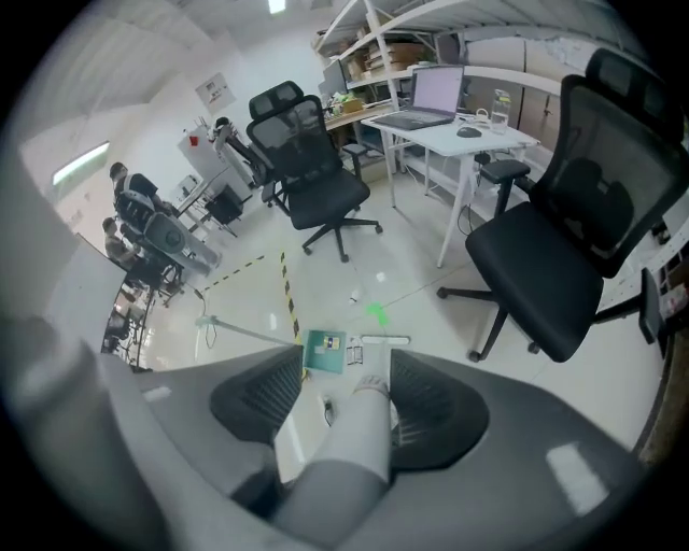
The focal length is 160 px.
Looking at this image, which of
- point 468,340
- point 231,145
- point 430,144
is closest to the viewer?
point 430,144

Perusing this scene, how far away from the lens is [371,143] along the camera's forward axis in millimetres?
1906

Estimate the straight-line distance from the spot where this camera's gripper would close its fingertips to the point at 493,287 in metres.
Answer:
0.550

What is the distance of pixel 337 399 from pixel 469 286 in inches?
39.79

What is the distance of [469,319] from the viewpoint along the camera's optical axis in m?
0.771

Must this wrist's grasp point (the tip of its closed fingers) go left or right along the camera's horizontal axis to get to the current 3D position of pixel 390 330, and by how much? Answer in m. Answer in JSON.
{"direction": "right", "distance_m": 0.248}

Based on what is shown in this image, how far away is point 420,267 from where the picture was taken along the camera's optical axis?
1.020 m

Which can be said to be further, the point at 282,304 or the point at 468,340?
the point at 282,304

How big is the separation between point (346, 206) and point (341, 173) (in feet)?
1.221

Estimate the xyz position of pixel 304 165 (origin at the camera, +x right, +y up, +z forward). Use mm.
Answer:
(-307, 755, 1005)

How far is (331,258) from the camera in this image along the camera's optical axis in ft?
4.155

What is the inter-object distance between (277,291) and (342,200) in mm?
869

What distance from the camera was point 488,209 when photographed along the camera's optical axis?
875 mm

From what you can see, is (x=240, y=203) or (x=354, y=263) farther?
(x=240, y=203)

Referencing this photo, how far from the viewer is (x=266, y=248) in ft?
5.238

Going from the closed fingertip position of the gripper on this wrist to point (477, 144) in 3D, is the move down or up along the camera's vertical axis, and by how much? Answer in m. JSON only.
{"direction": "up", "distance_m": 0.470}

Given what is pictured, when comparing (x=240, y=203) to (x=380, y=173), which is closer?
(x=380, y=173)

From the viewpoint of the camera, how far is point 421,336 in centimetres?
81.0

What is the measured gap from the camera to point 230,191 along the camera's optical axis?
2.218 meters

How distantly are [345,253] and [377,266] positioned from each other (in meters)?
0.287

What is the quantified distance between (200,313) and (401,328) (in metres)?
1.994

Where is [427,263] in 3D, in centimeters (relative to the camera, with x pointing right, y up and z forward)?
(53.5, 6.0, 101.8)

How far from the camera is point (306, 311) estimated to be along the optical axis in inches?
42.57

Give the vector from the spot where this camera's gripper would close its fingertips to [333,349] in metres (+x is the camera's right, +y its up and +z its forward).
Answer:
(-0.078, -0.399, 0.788)

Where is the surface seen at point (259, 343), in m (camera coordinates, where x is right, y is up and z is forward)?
(-0.638, -0.523, 1.043)

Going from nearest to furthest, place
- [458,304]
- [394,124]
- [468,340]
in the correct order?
[394,124] → [468,340] → [458,304]

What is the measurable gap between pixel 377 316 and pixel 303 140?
1.246 meters
